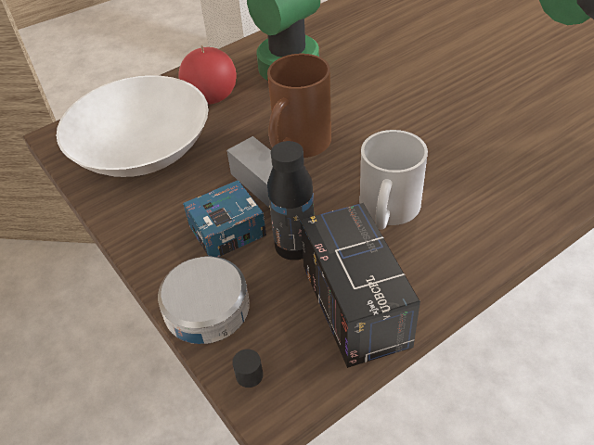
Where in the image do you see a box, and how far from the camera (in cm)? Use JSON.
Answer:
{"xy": [358, 285], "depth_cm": 52.9}

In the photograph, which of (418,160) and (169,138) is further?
(169,138)

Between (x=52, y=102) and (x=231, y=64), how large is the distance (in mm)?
1686

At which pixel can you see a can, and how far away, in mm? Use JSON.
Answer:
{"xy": [203, 299], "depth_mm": 573}

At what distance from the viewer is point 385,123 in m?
0.792

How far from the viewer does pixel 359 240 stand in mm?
563

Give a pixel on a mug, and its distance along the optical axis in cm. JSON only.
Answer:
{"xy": [393, 183], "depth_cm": 62.6}

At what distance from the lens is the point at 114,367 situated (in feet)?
4.850

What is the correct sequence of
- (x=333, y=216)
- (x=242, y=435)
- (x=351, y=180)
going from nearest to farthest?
(x=242, y=435), (x=333, y=216), (x=351, y=180)

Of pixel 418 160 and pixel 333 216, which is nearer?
pixel 333 216

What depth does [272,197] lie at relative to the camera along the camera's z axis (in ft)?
1.935

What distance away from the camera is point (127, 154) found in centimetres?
77.4

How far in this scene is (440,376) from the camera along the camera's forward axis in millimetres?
1421

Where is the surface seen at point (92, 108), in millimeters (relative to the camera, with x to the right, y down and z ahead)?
(-267, -148, 796)

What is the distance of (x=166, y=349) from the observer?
150.7cm

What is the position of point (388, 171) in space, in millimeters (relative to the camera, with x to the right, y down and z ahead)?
(91, -51, 618)

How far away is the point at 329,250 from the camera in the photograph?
0.557 m

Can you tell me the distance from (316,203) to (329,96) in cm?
12.7

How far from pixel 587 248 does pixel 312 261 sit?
4.278 feet

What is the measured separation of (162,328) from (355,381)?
0.628 ft
